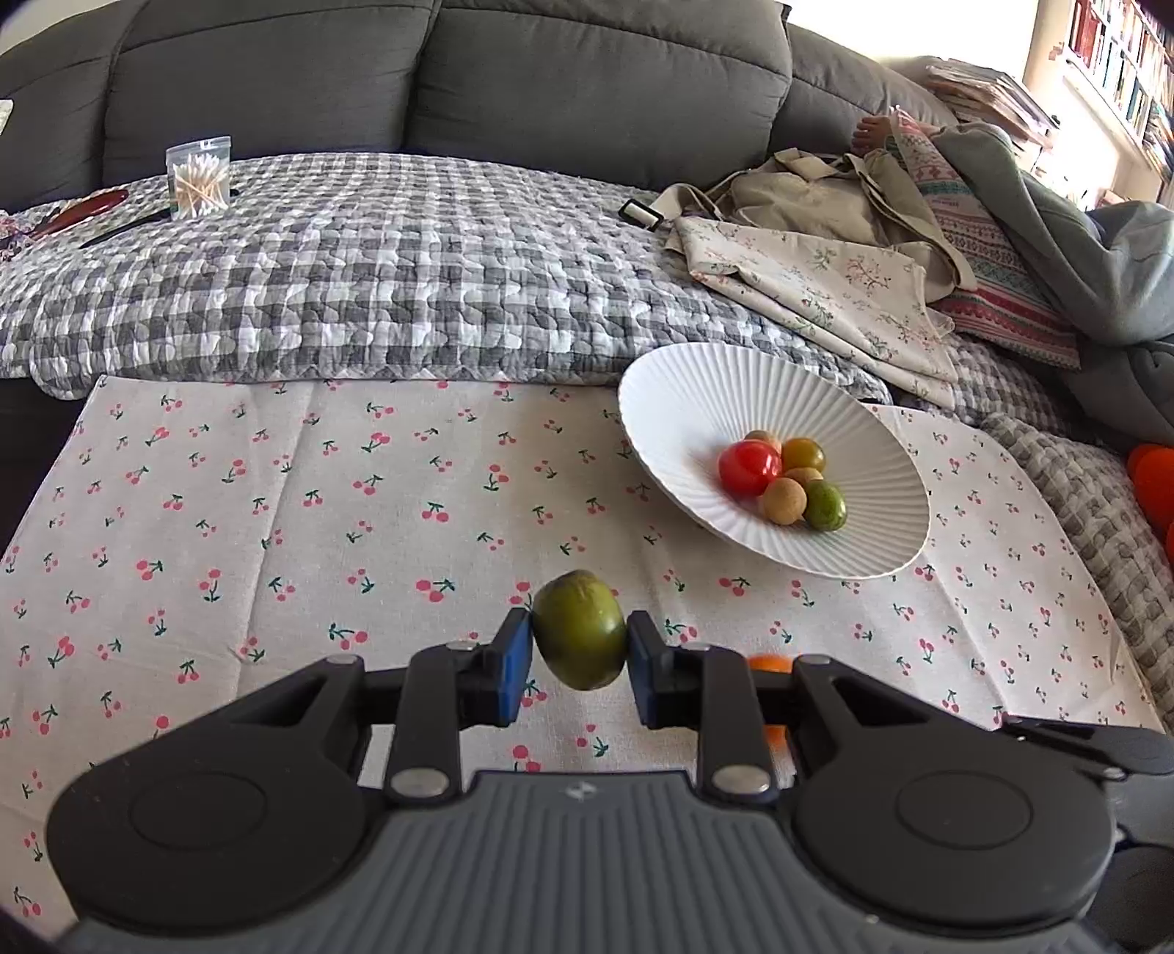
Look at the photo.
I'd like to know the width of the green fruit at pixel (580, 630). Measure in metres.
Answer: approximately 0.025 m
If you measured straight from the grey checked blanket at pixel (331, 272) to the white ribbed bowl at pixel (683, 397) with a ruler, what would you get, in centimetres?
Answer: approximately 26.3 cm
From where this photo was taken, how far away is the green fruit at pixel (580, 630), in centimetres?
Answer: approximately 14.1 cm
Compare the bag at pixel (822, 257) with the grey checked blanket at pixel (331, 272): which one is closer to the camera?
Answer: the grey checked blanket
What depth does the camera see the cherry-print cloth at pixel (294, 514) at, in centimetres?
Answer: approximately 26.0 cm
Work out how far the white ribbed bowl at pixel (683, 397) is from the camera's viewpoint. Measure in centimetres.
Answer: approximately 35.9 cm
